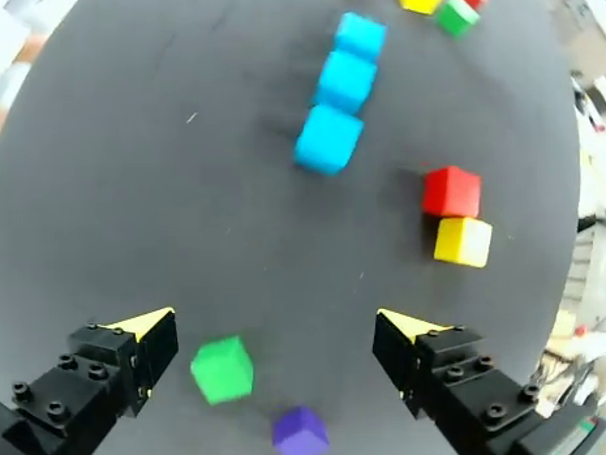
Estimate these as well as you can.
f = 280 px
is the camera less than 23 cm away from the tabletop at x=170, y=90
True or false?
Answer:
True
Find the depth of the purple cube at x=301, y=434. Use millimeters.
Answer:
151 mm
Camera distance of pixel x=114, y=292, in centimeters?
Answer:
16.4 cm
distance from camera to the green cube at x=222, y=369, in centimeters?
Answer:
14.6 cm
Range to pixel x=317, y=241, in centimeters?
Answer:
18.2 cm
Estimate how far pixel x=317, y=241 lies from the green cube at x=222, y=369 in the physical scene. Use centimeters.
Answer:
10.3 cm
